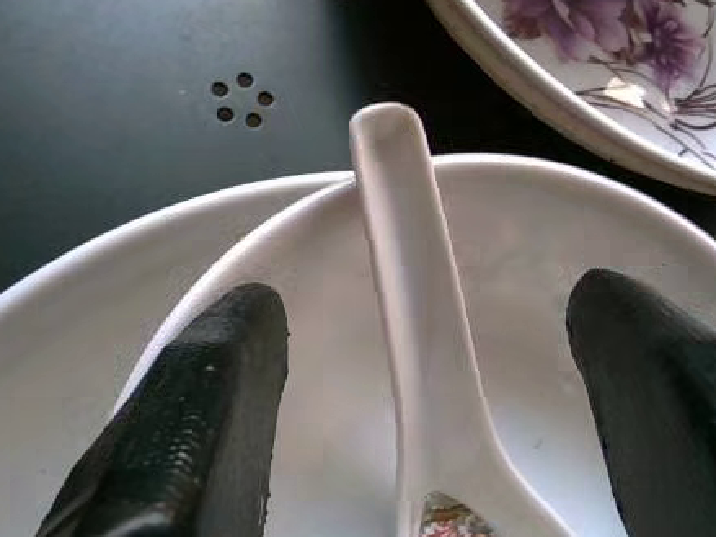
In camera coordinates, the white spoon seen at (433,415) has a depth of 129 millimetres.
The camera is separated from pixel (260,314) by 94 millimetres.
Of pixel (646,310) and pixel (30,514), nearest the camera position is pixel (646,310).
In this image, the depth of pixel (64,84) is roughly 156 millimetres.
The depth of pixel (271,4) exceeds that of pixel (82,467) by 115 millimetres.
